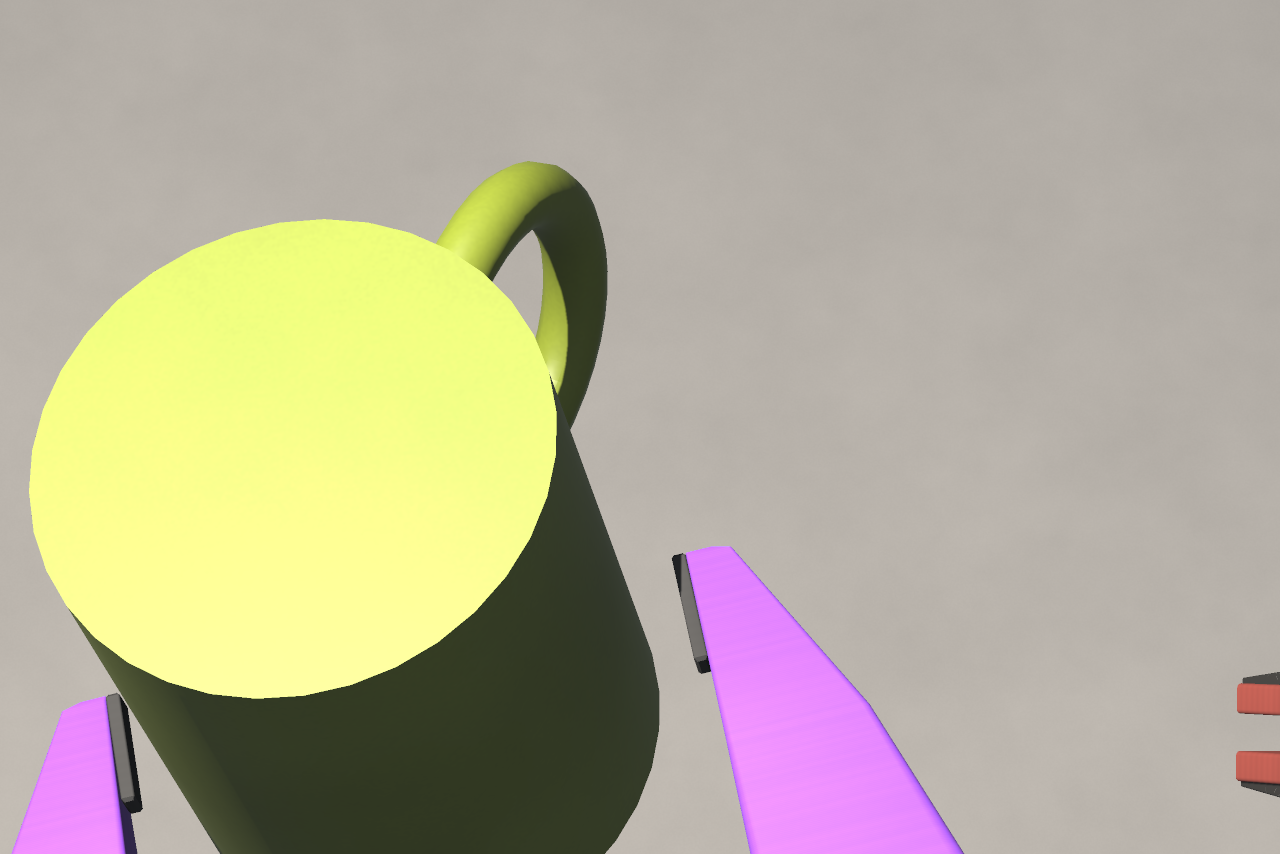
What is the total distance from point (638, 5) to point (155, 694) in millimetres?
1405

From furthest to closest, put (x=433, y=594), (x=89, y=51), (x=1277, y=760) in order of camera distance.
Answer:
1. (x=89, y=51)
2. (x=1277, y=760)
3. (x=433, y=594)

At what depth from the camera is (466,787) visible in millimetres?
638

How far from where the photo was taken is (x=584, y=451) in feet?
6.231

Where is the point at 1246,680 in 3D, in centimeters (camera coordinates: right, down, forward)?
(12.3, 5.1, 91.8)

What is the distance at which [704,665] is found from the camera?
0.644 m

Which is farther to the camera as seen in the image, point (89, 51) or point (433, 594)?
point (89, 51)

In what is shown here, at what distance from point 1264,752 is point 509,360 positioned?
1.087ft

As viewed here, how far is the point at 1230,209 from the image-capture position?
195.1cm

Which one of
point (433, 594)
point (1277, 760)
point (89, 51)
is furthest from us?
point (89, 51)

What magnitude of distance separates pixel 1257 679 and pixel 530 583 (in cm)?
33.3

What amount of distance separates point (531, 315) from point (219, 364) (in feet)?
4.273

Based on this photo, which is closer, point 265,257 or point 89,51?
point 265,257

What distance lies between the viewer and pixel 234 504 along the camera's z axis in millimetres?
616

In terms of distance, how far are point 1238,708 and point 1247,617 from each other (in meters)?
0.954

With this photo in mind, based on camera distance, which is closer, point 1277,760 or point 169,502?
point 169,502

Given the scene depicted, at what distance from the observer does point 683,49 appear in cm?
198.9

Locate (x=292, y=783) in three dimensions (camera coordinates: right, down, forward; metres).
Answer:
(-0.048, 0.049, 0.627)

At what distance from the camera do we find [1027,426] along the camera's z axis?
1903mm

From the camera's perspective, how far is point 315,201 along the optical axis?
1.955m

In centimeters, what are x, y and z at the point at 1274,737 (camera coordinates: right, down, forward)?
(25.7, 12.6, 183.8)

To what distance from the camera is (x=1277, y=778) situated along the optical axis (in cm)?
90.3

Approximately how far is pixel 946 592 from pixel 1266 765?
0.961m
